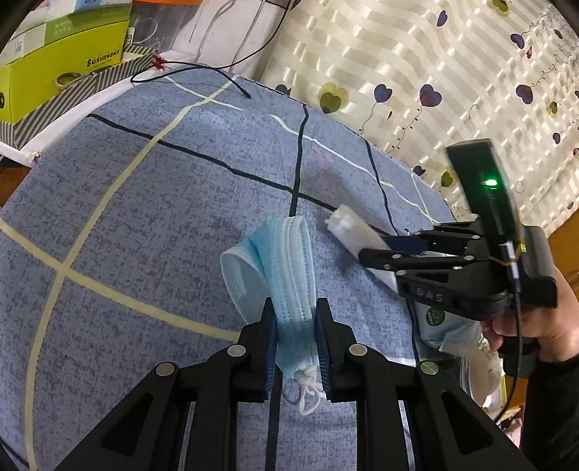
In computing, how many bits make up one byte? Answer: Eight bits
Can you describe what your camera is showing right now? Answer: A blue cloth with yellow and dark lines covers a surface where a light blue face mask lies by black gripper fingers, while a hand at the right holds a black device near a white item and a heart-patterned curtain.
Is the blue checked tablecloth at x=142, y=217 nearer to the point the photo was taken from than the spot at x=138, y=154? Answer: Yes
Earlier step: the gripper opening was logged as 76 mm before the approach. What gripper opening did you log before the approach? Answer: 76 mm
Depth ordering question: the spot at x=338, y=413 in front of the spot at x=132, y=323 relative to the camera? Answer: No
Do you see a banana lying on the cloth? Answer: No, there isn't one.
